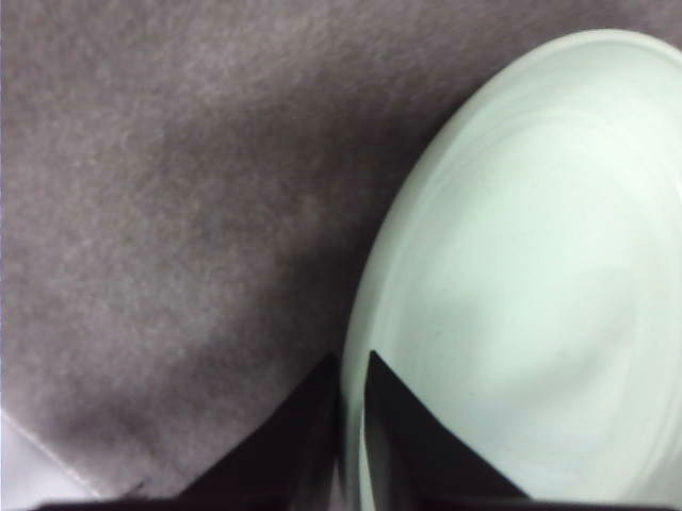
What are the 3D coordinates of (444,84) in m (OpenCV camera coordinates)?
(0.028, -0.050, 0.142)

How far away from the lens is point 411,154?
5.58 inches

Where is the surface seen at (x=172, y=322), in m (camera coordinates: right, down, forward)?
(-0.046, 0.018, 0.125)

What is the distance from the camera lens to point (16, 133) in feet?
0.35

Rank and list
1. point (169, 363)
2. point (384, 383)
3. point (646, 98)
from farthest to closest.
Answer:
point (646, 98) → point (169, 363) → point (384, 383)

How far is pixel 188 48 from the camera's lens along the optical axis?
11.6cm

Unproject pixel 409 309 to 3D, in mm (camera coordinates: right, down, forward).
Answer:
(16, 15, 132)

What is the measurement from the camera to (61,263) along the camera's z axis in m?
0.11

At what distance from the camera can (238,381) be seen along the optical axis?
0.13 meters

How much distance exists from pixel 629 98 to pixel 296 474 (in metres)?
0.14

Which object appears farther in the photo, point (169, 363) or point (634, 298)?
point (634, 298)

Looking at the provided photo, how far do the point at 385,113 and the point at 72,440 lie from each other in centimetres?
11.8

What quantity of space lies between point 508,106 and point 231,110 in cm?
7.2

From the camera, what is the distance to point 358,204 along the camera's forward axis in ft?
0.45

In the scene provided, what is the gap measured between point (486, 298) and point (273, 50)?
91 millimetres

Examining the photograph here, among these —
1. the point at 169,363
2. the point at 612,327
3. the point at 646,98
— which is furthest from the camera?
the point at 612,327

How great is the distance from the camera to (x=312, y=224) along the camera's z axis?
5.27 inches

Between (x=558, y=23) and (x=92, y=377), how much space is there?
0.558 feet

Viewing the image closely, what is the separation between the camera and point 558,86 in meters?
0.13

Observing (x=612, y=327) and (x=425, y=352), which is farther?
(x=612, y=327)

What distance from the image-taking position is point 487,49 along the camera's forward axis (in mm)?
145

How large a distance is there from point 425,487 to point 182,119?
9.7cm

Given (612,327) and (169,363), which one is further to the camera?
(612,327)
